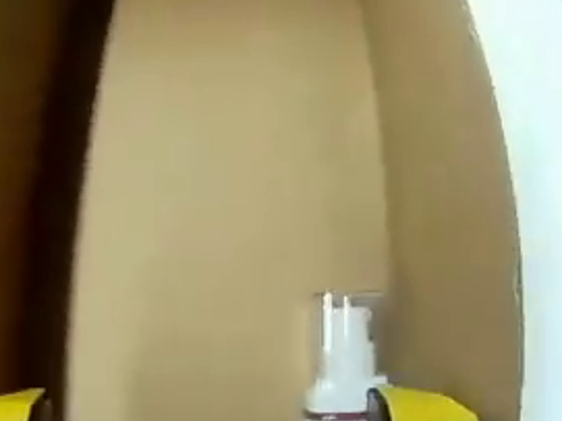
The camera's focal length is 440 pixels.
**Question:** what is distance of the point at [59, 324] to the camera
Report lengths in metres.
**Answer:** 0.154 m or so.

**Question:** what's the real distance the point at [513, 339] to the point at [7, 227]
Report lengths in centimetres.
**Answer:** That's roughly 16.4 cm.

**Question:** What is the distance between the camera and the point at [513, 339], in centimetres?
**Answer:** About 8.0 cm from the camera.

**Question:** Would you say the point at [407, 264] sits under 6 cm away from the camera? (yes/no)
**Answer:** no

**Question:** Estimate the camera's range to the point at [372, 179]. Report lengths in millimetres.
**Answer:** Close to 179 mm.

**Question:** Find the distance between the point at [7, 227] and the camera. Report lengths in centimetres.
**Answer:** About 14.2 cm from the camera.

